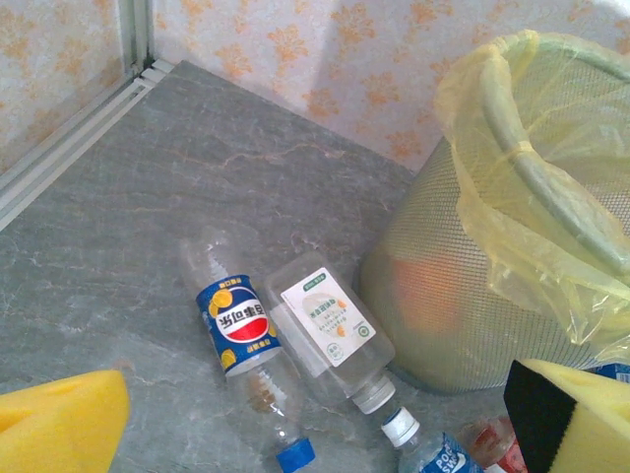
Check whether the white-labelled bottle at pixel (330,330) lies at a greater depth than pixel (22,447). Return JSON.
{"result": true}

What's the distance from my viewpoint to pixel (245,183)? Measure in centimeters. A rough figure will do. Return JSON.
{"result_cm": 50}

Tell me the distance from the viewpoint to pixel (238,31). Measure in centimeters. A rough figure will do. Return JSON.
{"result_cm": 54}

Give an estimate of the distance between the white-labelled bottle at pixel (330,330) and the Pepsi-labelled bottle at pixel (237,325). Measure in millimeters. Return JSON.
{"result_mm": 91}

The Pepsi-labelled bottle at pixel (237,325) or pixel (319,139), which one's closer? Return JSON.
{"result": "Pepsi-labelled bottle at pixel (237,325)"}

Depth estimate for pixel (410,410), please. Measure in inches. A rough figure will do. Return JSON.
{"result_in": 16}

